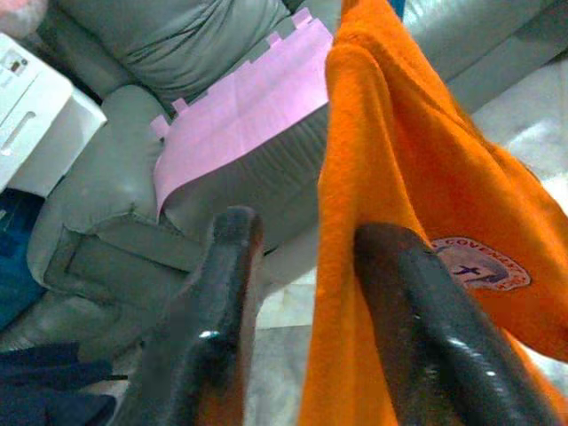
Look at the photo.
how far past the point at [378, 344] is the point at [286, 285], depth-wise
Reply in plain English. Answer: Relative to the camera, the point at [286, 285] is deeper than the point at [378, 344] by 97.6 cm.
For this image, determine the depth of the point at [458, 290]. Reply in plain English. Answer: The point at [458, 290] is at a depth of 6.5 cm.
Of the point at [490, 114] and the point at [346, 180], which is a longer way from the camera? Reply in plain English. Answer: Of the point at [490, 114] and the point at [346, 180], the one with the larger depth is the point at [490, 114].
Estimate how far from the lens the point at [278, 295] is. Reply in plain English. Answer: In this image, the depth of the point at [278, 295] is roughly 105.5 cm.
